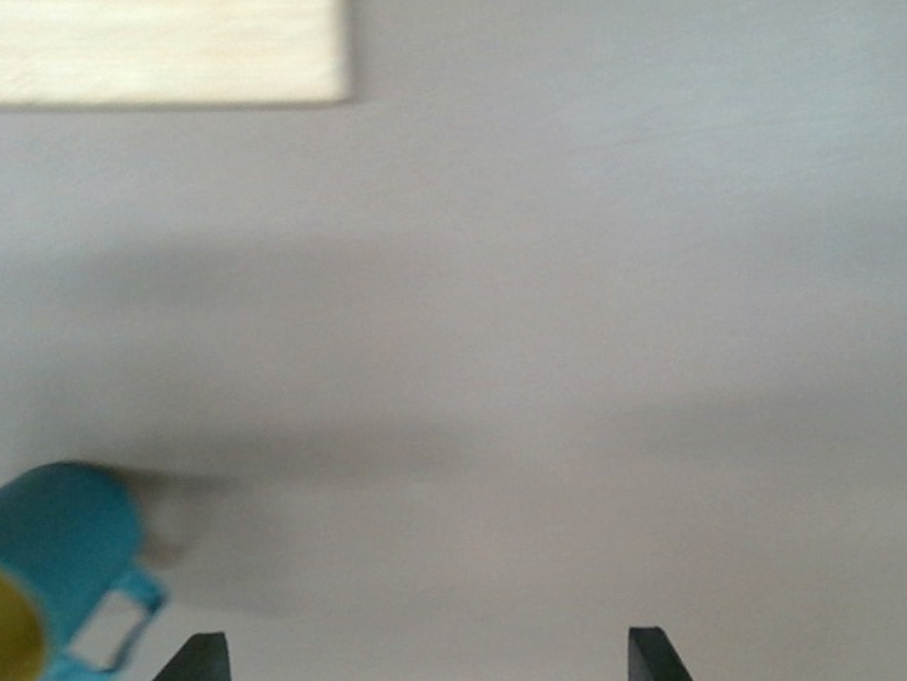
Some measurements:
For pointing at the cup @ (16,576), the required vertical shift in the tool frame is down.
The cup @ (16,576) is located 204 millimeters from the end effector's fingertips.
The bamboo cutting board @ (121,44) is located 290 millimeters from the end effector's fingertips.
